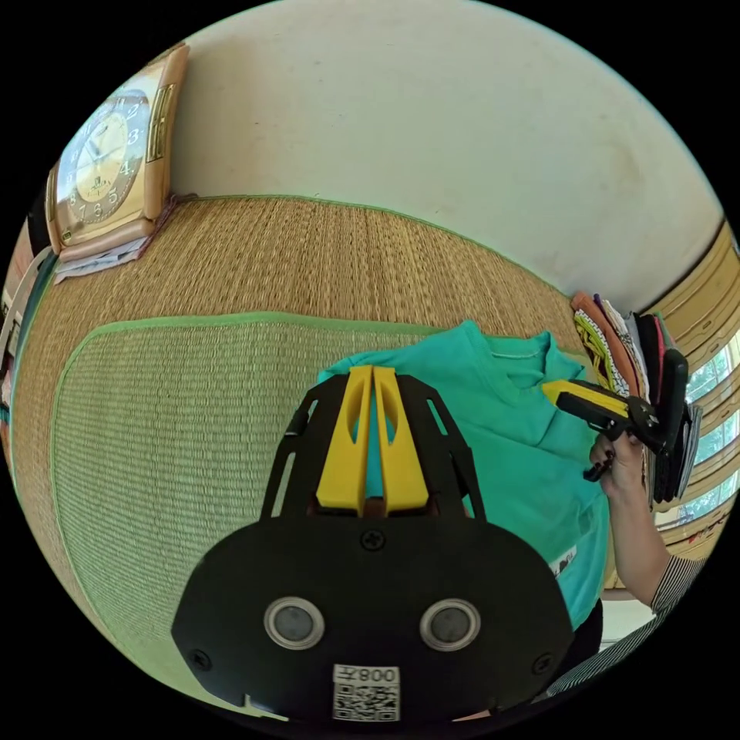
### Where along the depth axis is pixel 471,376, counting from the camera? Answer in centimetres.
28.2 cm

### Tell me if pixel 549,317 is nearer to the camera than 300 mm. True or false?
False

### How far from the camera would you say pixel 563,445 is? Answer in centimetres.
31.1 cm

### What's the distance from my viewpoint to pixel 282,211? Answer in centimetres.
32.2 cm

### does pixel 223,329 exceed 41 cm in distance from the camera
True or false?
False

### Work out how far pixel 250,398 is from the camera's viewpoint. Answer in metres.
0.204 m

